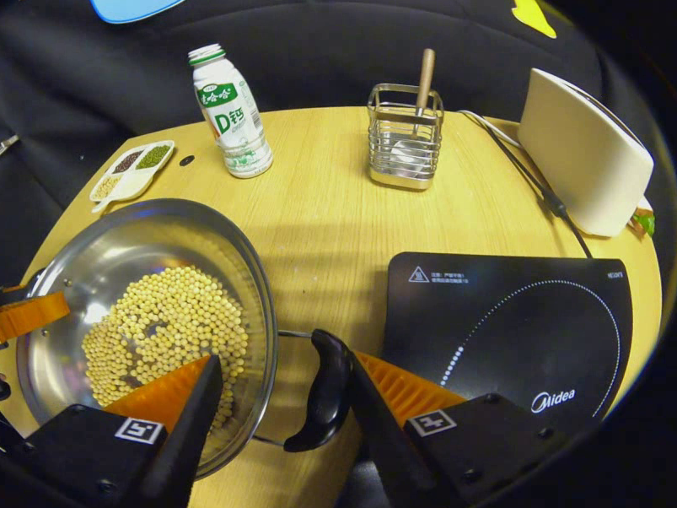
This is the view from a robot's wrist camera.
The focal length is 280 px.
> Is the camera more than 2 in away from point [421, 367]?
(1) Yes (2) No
1
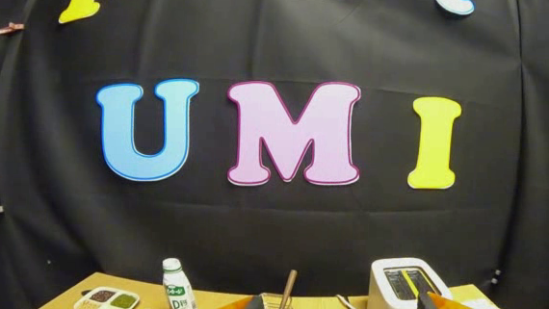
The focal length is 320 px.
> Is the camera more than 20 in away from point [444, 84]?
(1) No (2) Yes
2
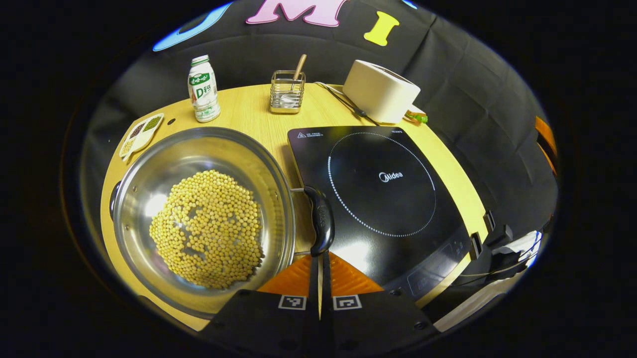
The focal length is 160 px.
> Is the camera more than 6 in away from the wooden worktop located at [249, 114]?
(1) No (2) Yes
2
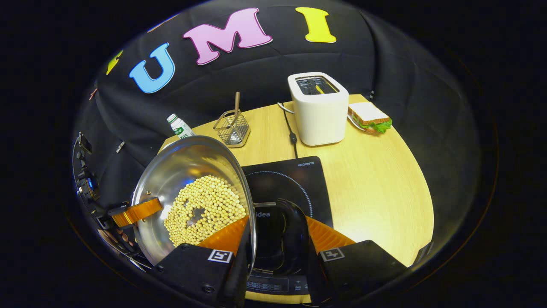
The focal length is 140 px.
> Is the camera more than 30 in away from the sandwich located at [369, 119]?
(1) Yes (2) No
2
